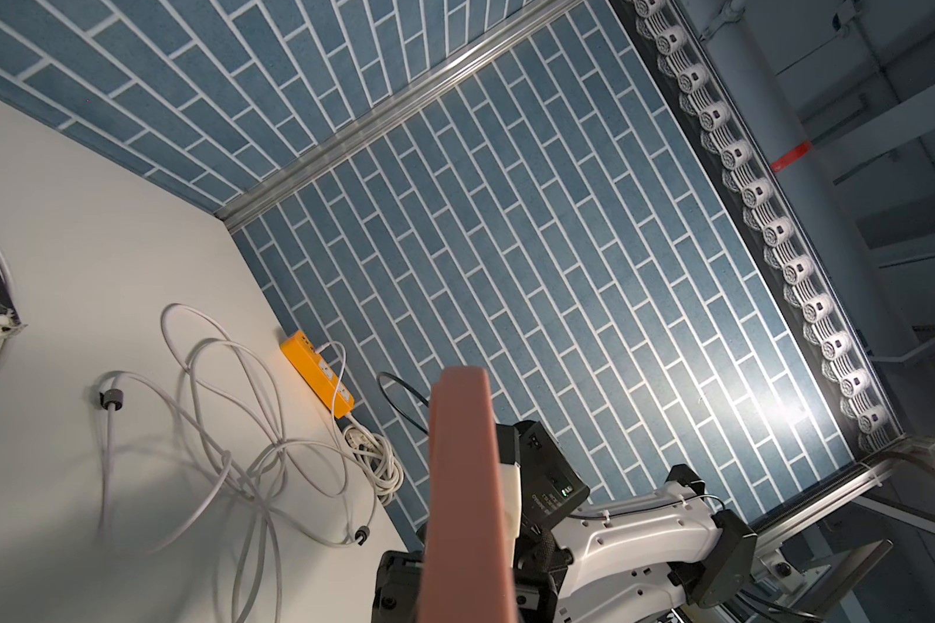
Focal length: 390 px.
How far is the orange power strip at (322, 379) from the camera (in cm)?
64.9
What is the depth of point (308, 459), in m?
0.544
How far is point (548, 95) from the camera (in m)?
0.741
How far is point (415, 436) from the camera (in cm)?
77.4
